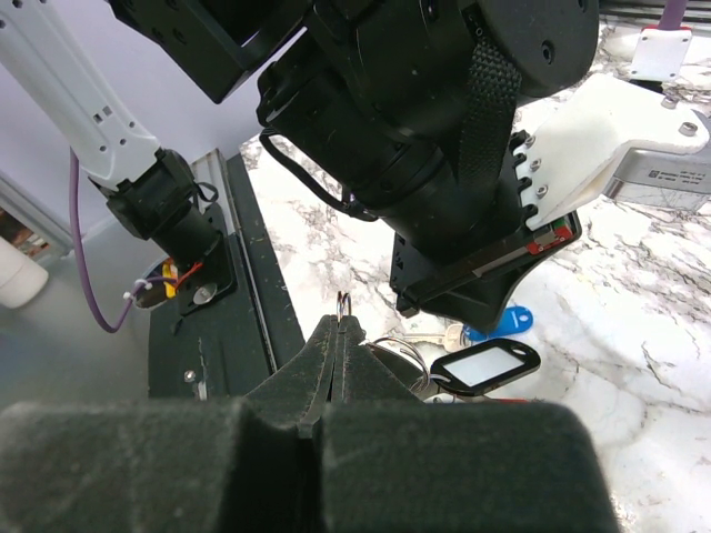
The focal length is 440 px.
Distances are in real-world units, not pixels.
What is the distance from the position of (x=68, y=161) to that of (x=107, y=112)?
1.283ft

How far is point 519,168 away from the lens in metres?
0.21

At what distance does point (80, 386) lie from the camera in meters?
0.47

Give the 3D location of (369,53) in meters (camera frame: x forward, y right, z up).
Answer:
(0.134, 0.003, 0.066)

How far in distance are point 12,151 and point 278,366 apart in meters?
0.59

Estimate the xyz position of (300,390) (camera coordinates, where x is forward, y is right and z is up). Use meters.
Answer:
(0.085, -0.011, -0.024)

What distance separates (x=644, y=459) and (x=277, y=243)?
1.262 feet

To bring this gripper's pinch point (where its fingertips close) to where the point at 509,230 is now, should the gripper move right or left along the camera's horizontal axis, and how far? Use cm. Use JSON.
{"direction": "right", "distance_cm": 7.3}

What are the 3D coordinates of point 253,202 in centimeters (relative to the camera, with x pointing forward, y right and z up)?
(58.7, -14.1, 8.9)

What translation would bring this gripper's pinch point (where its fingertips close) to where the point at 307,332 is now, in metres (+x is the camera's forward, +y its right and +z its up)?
(0.236, -0.039, -0.036)

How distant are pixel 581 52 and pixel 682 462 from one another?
8.25 inches

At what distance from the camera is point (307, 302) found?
0.41 m

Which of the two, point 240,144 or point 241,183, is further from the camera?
point 240,144

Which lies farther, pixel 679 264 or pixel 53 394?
pixel 53 394

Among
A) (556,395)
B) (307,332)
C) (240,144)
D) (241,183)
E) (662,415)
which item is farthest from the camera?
(240,144)

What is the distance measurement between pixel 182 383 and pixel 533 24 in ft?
1.30

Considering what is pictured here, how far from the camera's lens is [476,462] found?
31 mm

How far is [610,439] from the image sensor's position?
9.33 inches

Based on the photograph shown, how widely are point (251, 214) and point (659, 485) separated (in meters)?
0.49

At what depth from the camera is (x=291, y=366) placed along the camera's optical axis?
0.324 feet

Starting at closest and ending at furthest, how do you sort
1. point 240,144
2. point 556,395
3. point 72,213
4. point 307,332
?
point 556,395, point 307,332, point 72,213, point 240,144

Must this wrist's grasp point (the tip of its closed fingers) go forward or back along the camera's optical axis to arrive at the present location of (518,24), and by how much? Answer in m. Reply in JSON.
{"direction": "back", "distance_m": 0.041}

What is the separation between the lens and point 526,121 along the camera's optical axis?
449mm

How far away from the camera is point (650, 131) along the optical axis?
0.513ft

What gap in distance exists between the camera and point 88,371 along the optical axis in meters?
0.48

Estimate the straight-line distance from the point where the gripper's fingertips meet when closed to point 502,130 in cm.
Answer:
8.2

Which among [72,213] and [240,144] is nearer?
[72,213]
